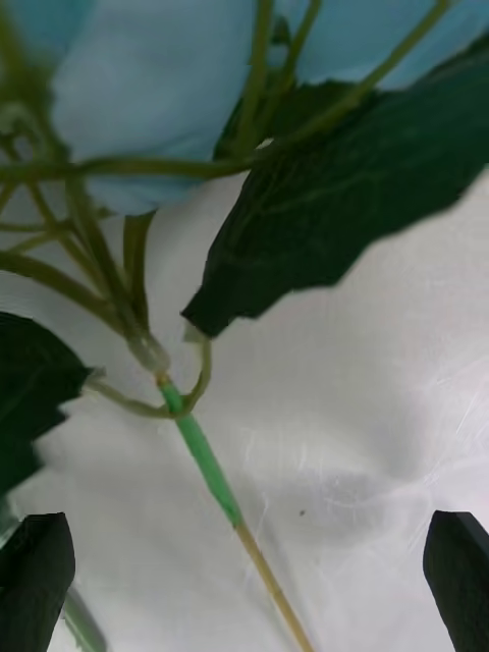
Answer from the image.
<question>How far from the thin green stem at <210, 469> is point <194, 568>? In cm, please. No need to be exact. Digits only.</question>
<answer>4</answer>
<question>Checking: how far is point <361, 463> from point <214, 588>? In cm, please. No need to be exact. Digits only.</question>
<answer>6</answer>
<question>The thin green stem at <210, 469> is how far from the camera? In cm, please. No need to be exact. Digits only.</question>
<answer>12</answer>
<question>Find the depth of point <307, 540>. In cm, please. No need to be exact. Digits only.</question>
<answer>12</answer>
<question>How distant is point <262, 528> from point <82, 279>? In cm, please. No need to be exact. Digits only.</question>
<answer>9</answer>
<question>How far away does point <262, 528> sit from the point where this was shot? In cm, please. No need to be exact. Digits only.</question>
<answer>12</answer>
